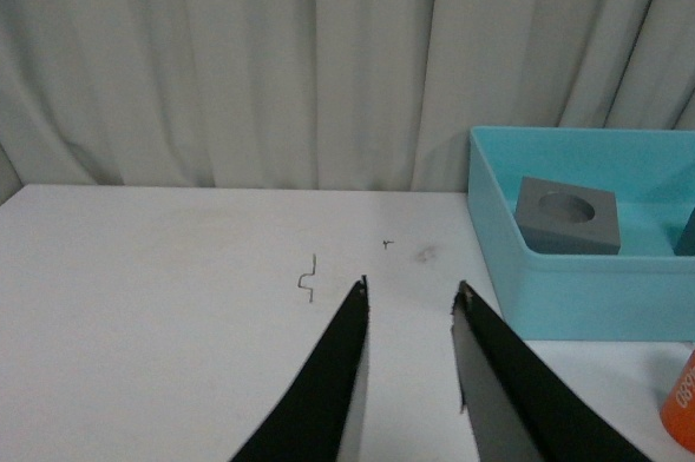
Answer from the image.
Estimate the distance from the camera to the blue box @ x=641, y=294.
36.8 centimeters.

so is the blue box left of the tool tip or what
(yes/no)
No.

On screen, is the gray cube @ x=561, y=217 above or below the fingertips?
Above.

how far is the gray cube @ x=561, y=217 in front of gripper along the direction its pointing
28.8 centimeters.

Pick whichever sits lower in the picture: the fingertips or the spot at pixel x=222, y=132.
The fingertips.

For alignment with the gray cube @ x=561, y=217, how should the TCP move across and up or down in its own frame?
18.0 centimeters right, 17.6 centimeters down.

